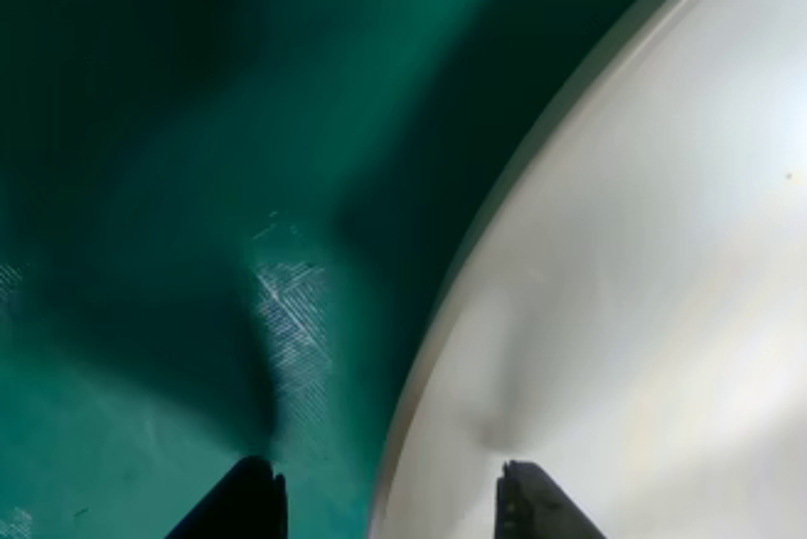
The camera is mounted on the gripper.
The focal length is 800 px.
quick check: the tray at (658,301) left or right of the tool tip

With the gripper as reference, the tray at (658,301) sits to the right.

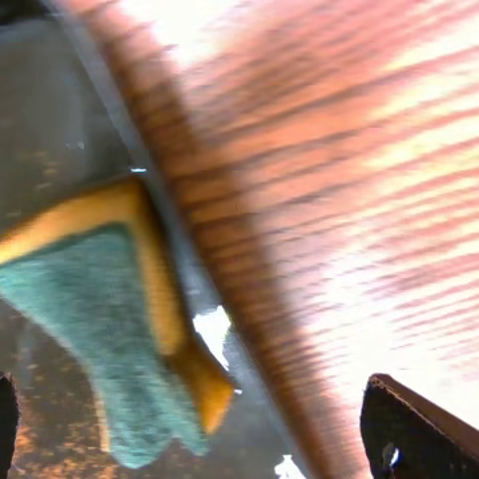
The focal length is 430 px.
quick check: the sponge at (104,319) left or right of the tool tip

With the gripper as reference, the sponge at (104,319) sits to the left.

